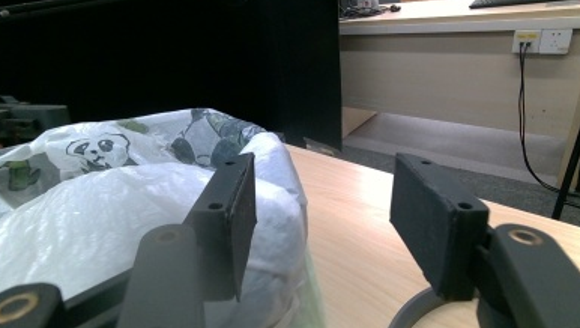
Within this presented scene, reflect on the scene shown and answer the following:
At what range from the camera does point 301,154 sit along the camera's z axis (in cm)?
72.4

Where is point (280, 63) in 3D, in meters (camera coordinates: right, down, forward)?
(-0.050, -0.512, 1.656)

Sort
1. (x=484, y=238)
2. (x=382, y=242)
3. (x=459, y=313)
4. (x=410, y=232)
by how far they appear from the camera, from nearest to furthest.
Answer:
1. (x=484, y=238)
2. (x=410, y=232)
3. (x=459, y=313)
4. (x=382, y=242)

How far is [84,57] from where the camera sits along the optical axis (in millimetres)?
1154

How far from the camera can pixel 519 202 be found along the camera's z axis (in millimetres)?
1366

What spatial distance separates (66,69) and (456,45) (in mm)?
1511

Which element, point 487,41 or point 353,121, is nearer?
point 487,41

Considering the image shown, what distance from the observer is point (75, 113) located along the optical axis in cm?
117.7

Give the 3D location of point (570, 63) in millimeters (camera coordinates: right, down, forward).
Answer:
(1022, -364, 1157)

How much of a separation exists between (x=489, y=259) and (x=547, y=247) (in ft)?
0.03

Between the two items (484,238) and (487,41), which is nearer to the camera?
(484,238)

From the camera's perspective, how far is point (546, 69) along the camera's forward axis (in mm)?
1209

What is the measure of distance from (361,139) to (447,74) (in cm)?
71.7

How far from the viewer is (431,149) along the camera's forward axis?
1.82 metres

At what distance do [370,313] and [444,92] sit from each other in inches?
54.56

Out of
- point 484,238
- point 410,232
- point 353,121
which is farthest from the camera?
point 353,121

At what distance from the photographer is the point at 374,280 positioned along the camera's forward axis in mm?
410

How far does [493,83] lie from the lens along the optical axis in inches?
52.75

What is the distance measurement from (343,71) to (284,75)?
0.37 metres

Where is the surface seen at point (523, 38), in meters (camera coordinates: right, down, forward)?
(0.873, -0.469, 1.185)

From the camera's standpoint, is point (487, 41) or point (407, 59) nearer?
point (487, 41)

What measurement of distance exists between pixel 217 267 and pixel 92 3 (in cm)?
136.5

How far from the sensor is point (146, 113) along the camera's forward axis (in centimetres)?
140.6
